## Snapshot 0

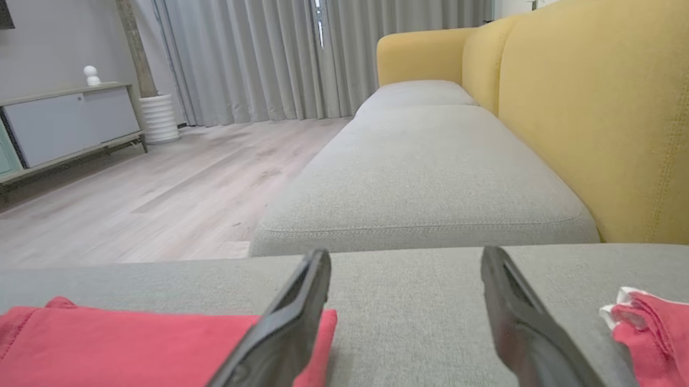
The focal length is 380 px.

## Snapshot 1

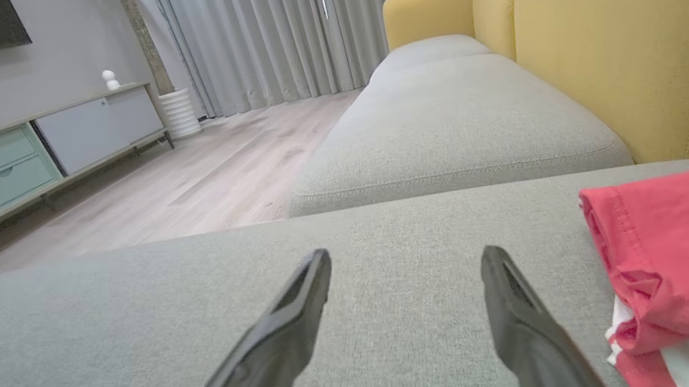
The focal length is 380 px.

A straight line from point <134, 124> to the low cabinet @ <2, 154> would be 0.9 m long.
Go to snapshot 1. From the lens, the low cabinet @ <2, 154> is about 1.9 m away.
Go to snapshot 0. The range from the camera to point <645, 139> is 0.5 m.
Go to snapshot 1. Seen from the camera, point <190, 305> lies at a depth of 0.3 m.
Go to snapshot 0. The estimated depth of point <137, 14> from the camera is 3.4 m.
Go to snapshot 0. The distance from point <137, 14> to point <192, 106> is 0.8 m.
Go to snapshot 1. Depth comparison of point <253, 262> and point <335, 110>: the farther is point <335, 110>.
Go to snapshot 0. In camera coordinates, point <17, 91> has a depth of 2.4 m.
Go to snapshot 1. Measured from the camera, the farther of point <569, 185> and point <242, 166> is point <242, 166>.
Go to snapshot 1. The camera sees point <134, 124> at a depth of 2.7 m.
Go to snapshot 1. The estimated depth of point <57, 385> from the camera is 0.3 m.
